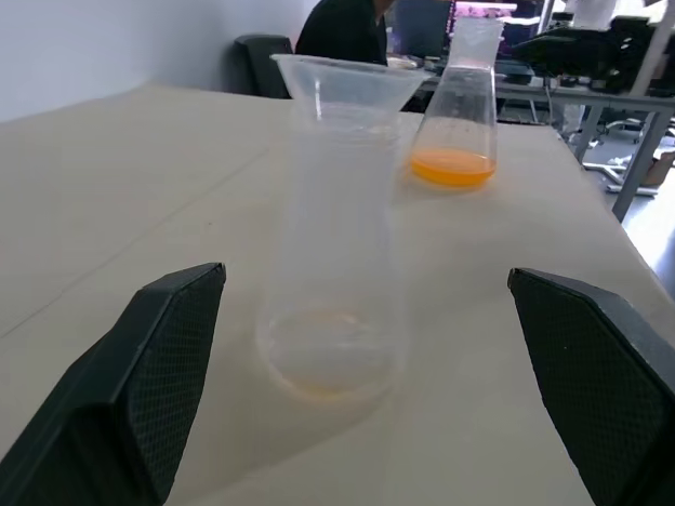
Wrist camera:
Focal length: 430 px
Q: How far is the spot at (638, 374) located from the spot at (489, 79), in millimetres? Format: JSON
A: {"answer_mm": 418}
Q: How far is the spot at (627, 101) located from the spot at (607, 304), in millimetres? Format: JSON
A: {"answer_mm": 1491}
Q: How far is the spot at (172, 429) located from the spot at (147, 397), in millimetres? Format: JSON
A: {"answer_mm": 11}
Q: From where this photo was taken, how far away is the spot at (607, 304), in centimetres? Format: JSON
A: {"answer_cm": 7.2}
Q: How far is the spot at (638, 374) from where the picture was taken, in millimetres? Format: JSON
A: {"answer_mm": 61}
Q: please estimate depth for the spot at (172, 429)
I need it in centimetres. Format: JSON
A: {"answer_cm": 7.0}
